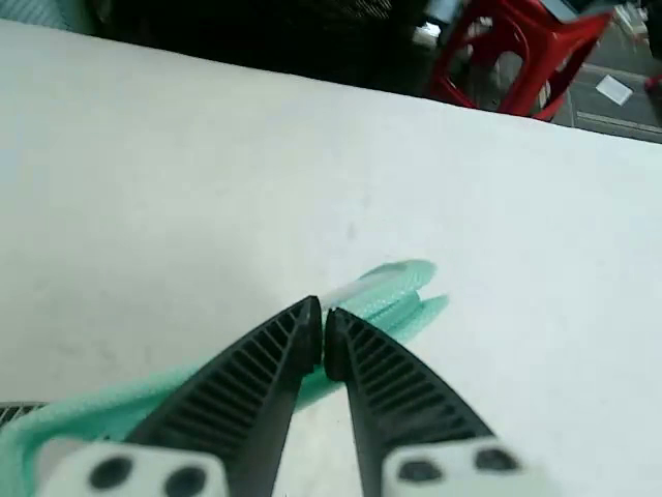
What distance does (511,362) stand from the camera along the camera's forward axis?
0.989ft

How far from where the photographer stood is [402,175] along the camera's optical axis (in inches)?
12.95

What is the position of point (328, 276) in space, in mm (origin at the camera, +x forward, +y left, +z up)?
(303, 9, -18)

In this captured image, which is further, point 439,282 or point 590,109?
point 590,109

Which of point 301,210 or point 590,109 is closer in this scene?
point 301,210

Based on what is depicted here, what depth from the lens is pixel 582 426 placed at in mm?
297

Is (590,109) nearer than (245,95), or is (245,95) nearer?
(245,95)

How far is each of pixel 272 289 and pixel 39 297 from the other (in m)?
0.14

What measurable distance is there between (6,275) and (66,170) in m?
0.07

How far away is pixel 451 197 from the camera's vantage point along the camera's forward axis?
328 mm

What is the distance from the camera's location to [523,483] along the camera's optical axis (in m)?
0.07

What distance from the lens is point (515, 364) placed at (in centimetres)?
30.2

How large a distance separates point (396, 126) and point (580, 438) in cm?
24.0

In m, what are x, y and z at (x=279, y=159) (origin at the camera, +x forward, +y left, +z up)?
(0.322, 0.043, 0.061)

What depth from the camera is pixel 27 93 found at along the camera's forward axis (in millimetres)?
316

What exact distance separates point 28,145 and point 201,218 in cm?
12.3

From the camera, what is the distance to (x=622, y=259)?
331mm

